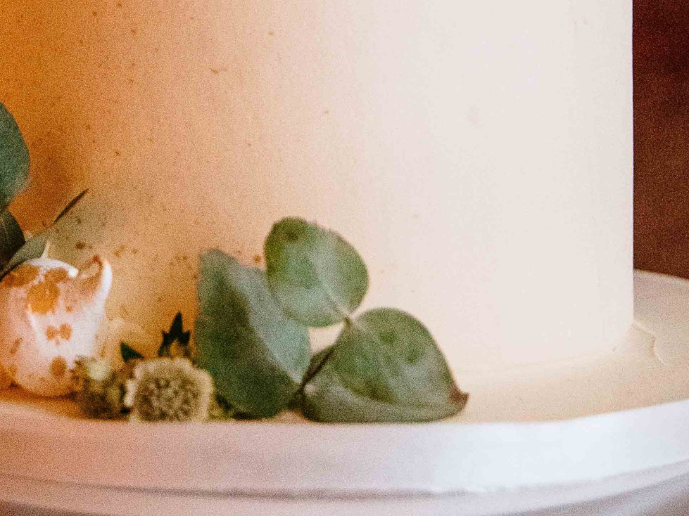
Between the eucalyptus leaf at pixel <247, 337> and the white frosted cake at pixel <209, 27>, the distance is 99mm.
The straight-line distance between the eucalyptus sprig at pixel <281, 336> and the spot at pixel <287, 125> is 71mm.
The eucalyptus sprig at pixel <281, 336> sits 603mm from the camera.
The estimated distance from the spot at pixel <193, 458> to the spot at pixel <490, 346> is 121mm.
